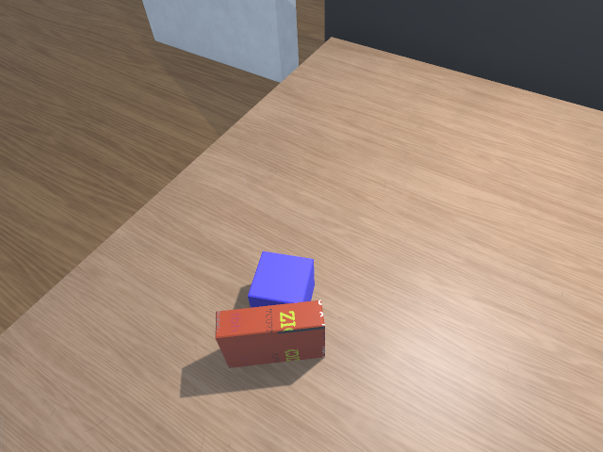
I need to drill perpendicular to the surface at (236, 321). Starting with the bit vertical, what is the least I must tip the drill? Roughly 0°
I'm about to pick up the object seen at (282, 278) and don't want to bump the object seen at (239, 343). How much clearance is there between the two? Roughly 4 mm
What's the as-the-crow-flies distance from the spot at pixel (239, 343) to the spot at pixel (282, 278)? Roughly 60 mm
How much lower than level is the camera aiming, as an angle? Roughly 51°
